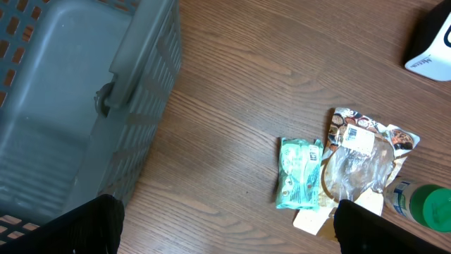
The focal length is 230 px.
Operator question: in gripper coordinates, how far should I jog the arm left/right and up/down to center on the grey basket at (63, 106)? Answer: The in-plane displacement from the gripper axis to the grey basket at (63, 106) amounts to 268 mm to the left and 61 mm down.
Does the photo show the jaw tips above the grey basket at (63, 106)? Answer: No.
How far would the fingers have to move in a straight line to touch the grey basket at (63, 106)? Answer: The fingertips are 392 mm from the grey basket at (63, 106).
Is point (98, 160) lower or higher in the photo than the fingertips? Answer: In the photo, point (98, 160) appears higher than the fingertips.
